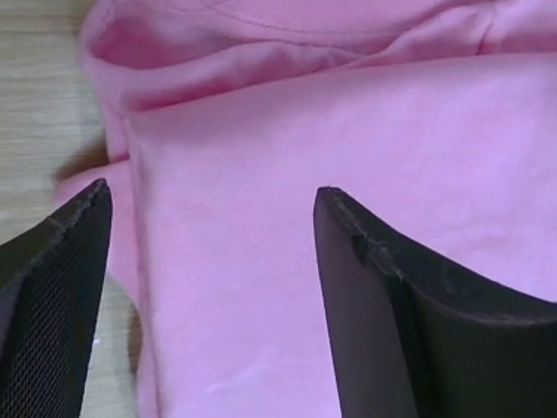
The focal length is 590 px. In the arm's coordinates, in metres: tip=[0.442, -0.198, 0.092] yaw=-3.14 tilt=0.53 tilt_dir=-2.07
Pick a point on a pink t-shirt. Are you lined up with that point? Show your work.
Pink t-shirt: at (477, 101)
Spot straight below the gripper: (187, 139)
Offset right in the image ≈ 0.117 m
Offset up in the image ≈ -0.005 m, after correcting for the viewing angle (in raw pixels, the point is above the landing spot)
Image right, in the arm's axes = (cos(yaw), sin(yaw)) = (cos(-3.14), sin(-3.14)) = (-1.000, -0.002)
Image up, in the arm's axes = (-sin(yaw), cos(yaw)) = (0.002, -1.000)
Move = offset right × image right + offset up × image up = 0.117 × (-1.000, -0.002) + (-0.005) × (0.002, -1.000) = (-0.117, 0.005) m
Goal = tip + move = (0.442, -0.198) + (-0.117, 0.005) = (0.325, -0.193) m
Distance to move = √((-0.117)² + 0.005²) = 0.117 m
Lined up (within 0.02 m)? 0.117 ≥ 0.02, so no
